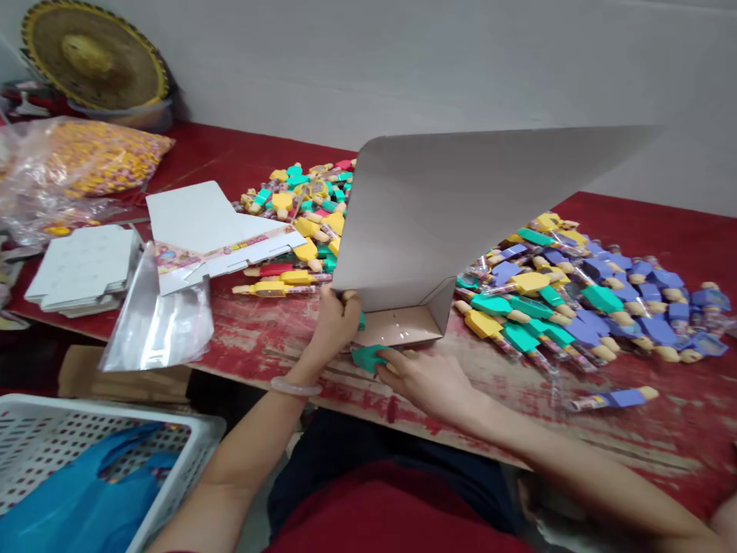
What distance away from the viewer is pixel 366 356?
357 millimetres

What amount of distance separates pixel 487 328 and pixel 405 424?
296mm

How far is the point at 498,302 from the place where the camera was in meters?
0.559

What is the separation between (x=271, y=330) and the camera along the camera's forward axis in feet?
1.609

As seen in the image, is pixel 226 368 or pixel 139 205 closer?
pixel 226 368

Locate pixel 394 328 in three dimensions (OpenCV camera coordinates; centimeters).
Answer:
(5.0, 14.0, 49.4)

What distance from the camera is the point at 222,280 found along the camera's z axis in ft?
1.791

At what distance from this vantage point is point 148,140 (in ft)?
2.492

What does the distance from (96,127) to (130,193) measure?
0.284 m

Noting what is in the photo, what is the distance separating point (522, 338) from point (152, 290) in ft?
2.598

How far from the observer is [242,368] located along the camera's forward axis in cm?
43.7

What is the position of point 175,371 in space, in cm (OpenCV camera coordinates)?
(-48.2, 31.2, 56.4)

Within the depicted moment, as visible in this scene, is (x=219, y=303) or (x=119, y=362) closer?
(x=119, y=362)

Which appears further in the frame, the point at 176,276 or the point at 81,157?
the point at 81,157

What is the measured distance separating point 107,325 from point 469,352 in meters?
0.755

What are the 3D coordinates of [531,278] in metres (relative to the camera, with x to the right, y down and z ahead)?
(0.361, 0.006, 0.572)

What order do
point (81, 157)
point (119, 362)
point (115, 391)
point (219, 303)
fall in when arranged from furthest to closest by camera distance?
point (81, 157) → point (115, 391) → point (219, 303) → point (119, 362)

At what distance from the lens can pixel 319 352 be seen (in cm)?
30.5

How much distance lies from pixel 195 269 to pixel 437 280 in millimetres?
469

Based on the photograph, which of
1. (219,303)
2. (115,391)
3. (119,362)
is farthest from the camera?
(115,391)

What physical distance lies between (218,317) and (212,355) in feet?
0.330

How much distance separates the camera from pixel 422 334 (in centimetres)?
49.8

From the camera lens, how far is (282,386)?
0.978ft
